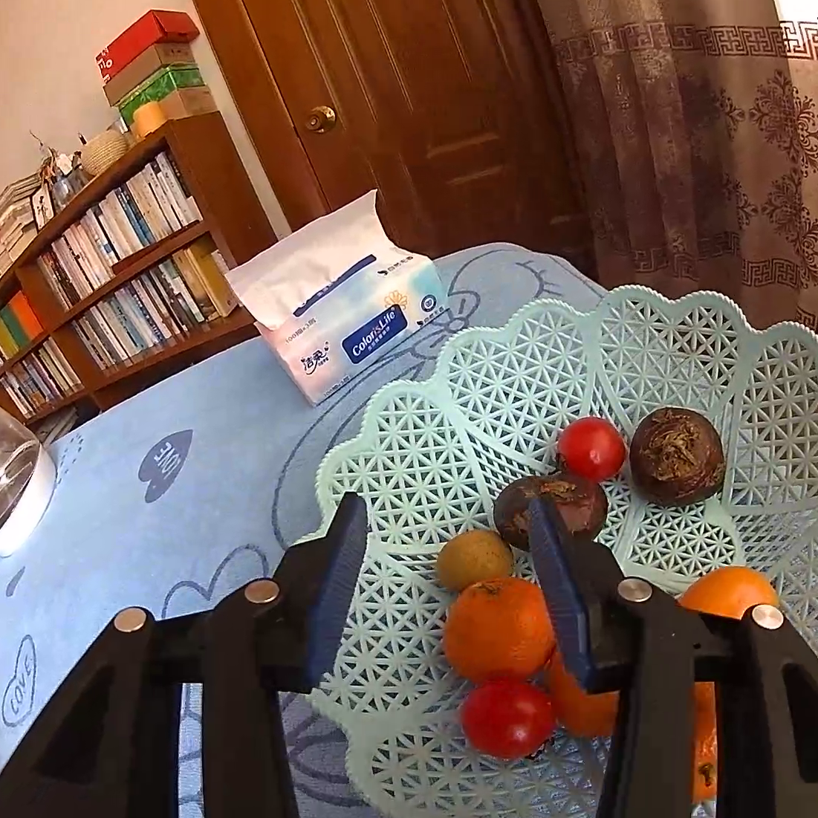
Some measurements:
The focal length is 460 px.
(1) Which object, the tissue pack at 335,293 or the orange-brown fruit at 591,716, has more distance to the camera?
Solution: The tissue pack is further away.
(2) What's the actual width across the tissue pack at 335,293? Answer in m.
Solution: Roughly 0.118 metres.
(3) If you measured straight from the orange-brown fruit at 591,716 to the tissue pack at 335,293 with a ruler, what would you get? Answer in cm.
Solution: About 28.4 centimetres apart.
